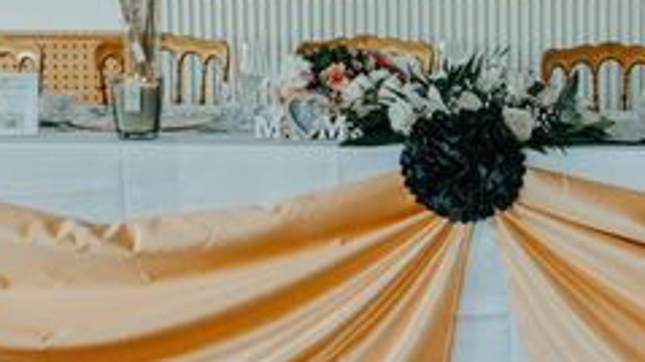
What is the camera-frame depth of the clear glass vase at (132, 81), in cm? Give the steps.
Edges: (132, 35), (132, 138)
Actual span across the line of sight ≈ 26.5 cm
Span in the image = 138 - 35 = 103 px
Focal length ≈ 1550 px
Distance from the camera = focal length · actual span / span in the image = 1550 · 26.5 / 103 = 398.8 cm
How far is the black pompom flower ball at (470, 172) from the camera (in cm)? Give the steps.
Edges: (398, 163), (526, 163)
Actual span across the line of sight ≈ 30.4 cm
Span in the image = 526 - 398 = 128 px
Distance from the camera = focal length · actual span / span in the image = 1550 · 30.4 / 128 = 368.1 cm
